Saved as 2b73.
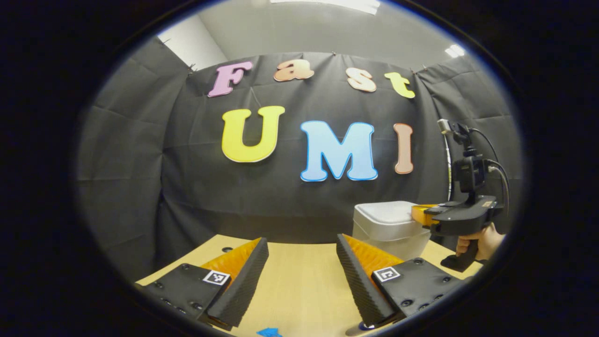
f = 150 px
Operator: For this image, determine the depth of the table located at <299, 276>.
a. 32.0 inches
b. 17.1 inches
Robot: b.
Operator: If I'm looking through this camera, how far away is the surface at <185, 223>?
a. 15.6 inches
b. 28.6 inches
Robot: b.
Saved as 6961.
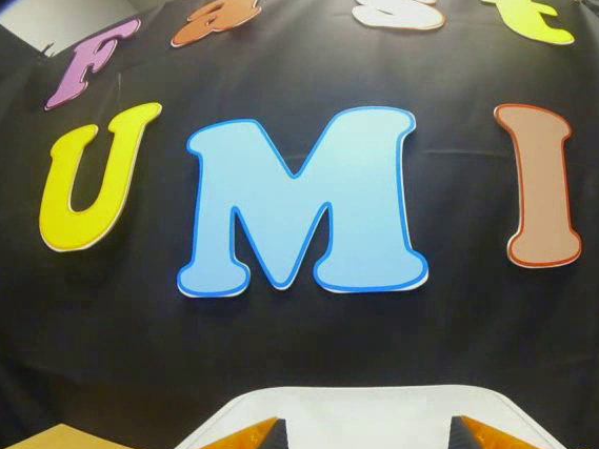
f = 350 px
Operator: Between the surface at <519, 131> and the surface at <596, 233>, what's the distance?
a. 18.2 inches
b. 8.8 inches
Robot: b.
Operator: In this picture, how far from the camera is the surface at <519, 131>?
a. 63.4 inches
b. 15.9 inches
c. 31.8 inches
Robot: b.
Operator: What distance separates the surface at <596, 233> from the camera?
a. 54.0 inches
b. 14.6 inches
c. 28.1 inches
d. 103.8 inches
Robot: b.
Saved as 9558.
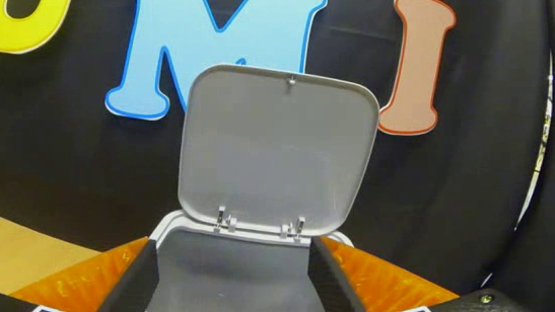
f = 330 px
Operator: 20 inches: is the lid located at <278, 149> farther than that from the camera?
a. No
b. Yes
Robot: a.
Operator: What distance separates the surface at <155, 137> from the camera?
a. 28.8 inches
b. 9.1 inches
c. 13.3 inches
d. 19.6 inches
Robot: d.
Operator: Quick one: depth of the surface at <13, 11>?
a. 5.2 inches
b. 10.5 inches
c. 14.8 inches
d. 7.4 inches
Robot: c.
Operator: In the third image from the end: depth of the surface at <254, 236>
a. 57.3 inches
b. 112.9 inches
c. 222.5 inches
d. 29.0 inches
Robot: d.
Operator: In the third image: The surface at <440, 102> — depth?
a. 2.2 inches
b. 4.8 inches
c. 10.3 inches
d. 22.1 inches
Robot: d.
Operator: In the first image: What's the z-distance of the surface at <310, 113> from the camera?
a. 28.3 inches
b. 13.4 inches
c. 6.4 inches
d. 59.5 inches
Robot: a.
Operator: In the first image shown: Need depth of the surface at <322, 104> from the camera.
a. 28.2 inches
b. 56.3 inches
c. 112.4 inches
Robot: a.
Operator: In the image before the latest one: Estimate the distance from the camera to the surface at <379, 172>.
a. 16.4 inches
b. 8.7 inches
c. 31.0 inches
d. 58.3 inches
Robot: a.
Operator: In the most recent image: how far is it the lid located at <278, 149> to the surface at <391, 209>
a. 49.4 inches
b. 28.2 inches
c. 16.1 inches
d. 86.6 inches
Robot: c.
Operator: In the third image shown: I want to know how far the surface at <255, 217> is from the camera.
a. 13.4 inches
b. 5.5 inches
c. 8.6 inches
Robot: a.
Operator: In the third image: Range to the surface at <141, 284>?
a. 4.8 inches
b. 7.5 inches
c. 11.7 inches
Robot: a.
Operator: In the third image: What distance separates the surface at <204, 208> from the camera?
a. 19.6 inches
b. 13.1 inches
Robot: b.
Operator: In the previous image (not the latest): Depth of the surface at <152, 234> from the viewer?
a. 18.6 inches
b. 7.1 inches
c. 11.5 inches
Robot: a.
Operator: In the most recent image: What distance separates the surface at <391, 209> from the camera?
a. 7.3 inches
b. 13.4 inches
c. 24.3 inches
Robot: c.
